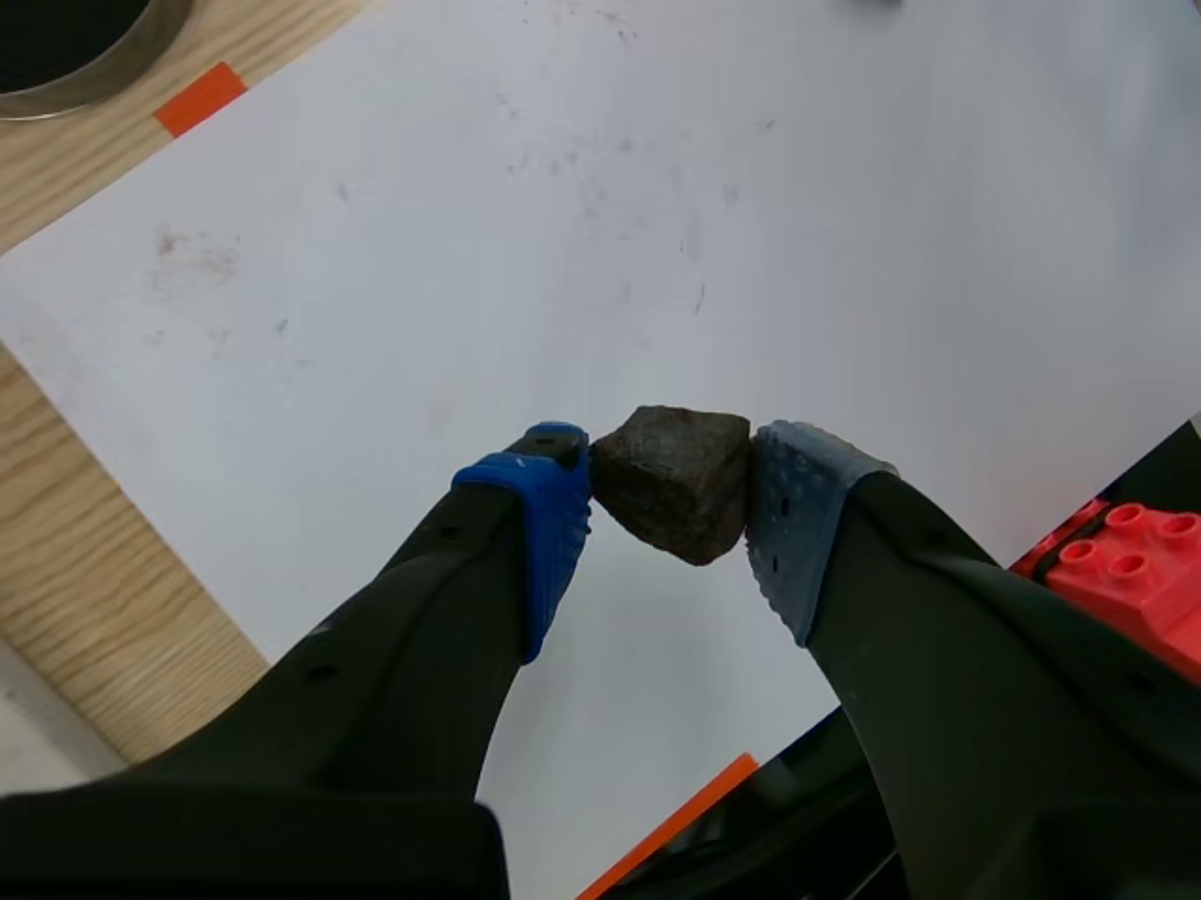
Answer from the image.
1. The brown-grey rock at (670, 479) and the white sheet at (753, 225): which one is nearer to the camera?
The brown-grey rock, it seems.
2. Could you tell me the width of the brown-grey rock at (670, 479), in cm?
Approximately 3 centimeters.
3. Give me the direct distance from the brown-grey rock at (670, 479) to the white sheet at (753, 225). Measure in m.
The distance is about 0.10 meters.
